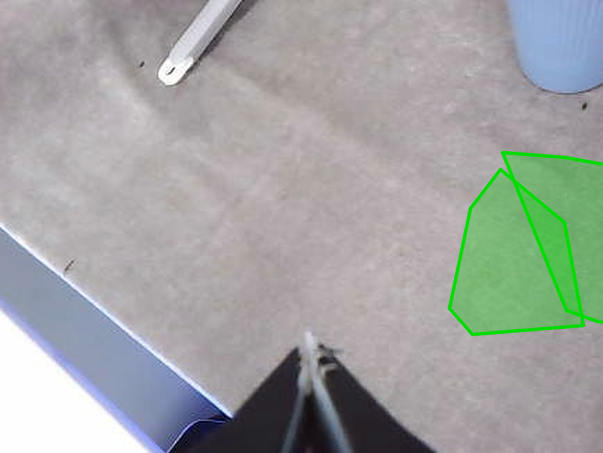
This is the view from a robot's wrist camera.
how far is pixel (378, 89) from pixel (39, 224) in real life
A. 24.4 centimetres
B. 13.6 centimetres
A
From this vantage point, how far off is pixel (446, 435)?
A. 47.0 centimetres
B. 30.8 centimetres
B
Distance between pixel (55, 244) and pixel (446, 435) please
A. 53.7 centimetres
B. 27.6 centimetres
B
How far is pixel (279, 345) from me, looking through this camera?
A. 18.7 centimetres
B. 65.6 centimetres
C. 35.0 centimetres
C
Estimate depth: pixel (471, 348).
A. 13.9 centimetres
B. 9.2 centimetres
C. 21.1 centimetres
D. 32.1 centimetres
D
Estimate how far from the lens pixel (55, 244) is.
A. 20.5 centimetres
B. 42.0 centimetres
B
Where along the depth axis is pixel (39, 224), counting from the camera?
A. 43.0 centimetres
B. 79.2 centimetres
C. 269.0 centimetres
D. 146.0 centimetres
A
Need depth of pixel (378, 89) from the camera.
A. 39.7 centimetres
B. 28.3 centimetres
A
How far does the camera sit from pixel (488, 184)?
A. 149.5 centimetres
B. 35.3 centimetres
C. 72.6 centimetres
B
